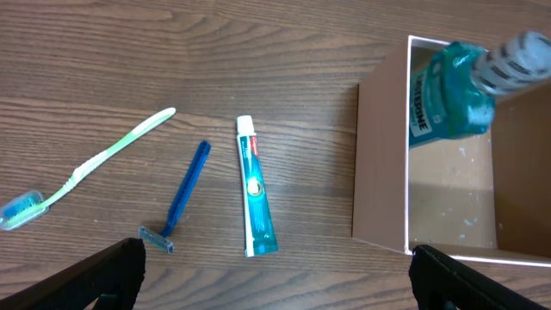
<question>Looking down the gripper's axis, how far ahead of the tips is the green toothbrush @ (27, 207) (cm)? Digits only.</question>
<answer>14.0</answer>
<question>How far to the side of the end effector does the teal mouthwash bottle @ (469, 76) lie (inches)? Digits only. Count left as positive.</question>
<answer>-5.4</answer>
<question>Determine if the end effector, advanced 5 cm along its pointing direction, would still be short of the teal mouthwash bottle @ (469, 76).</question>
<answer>Yes.</answer>
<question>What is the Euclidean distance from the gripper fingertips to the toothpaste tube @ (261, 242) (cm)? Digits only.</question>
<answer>19.6</answer>
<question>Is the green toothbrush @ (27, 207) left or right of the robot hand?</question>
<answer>left</answer>
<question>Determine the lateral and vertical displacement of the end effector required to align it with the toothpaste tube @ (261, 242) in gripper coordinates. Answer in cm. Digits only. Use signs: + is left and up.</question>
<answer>(1.5, -13.1)</answer>
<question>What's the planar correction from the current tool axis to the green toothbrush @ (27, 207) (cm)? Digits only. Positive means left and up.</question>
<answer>(23.2, -8.5)</answer>
